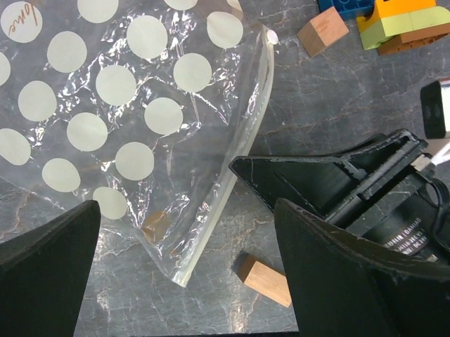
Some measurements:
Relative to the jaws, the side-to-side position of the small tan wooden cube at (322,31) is 5.1 inches to the right.
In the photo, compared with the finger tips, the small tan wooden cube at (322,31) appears higher.
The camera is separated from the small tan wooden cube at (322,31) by 11.3 inches.
